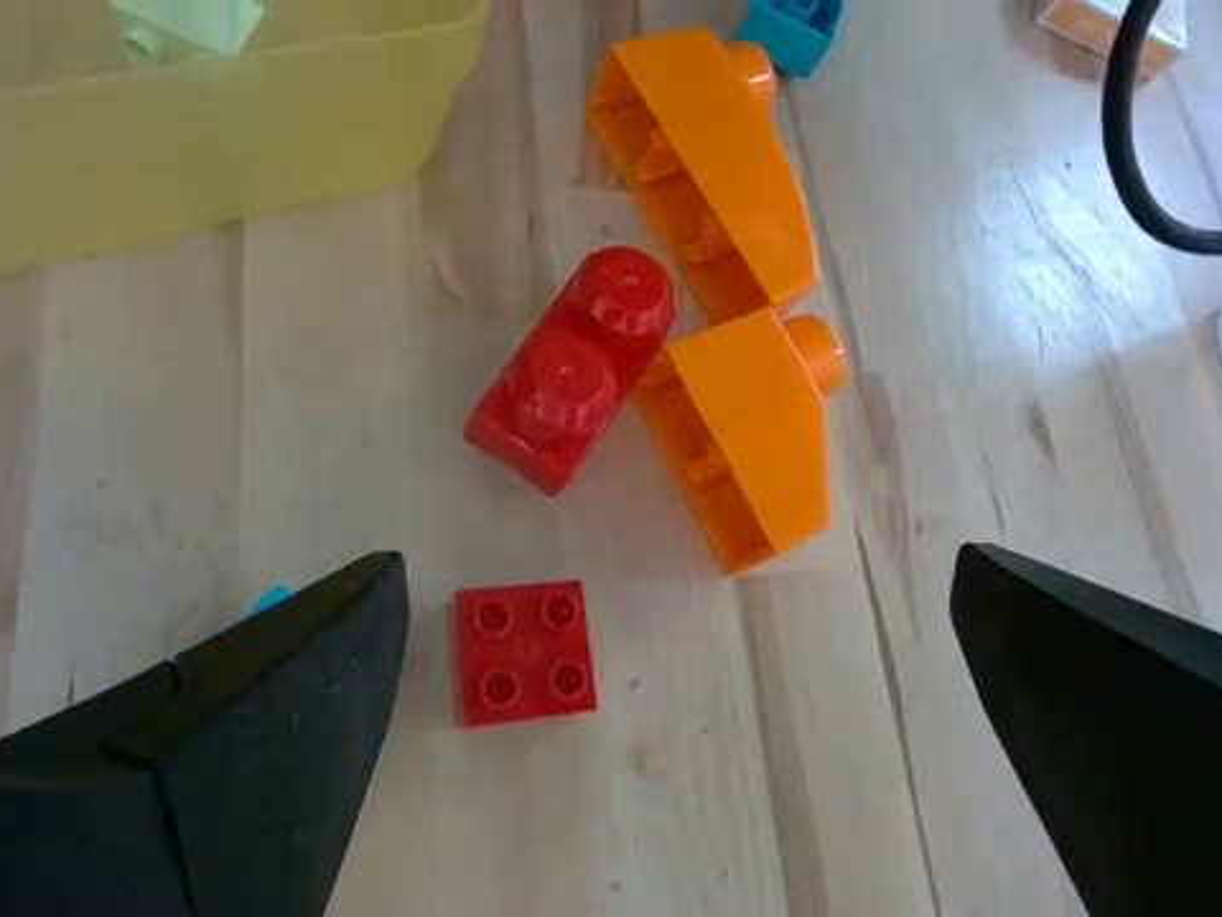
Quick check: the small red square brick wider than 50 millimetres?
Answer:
Nope.
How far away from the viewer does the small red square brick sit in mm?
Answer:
Estimated at 197 millimetres.
